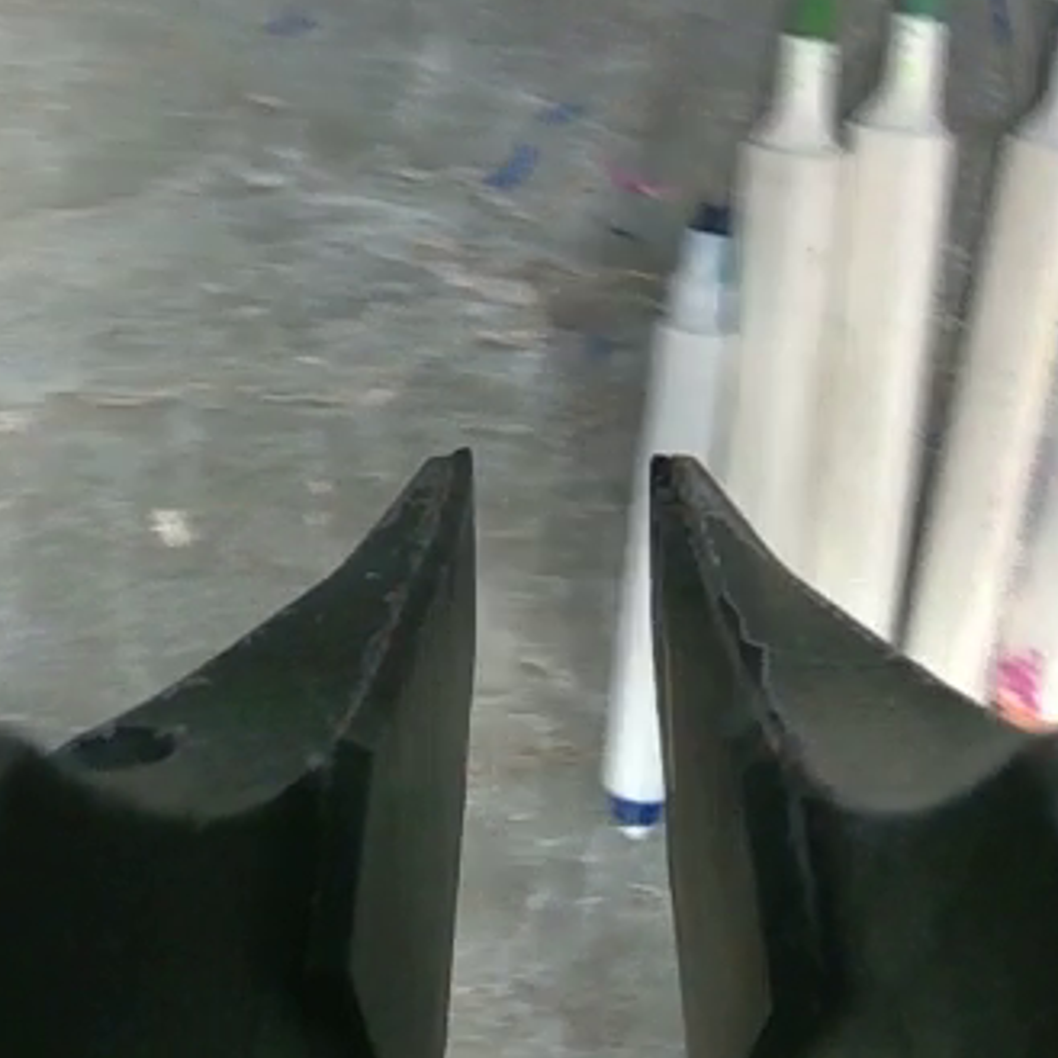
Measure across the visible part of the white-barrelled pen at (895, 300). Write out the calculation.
Real size ≈ 1.3 cm
Endpoints: (834, 295), (937, 305)
Size in the image = √((937 - 834)² + (305 - 295)²) = 103 px
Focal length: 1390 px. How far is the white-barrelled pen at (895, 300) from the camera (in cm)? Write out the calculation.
Depth = focal length × real size / size in the image = 1390 × 1.3 / 103 = 17.5 cm
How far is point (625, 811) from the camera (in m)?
0.197
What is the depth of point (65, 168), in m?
0.169
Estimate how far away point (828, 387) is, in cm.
17.6
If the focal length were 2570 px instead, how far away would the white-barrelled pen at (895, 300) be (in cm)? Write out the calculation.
Depth = focal length × real size / size in the image = 2570 × 1.3 / 103 = 32.4 cm
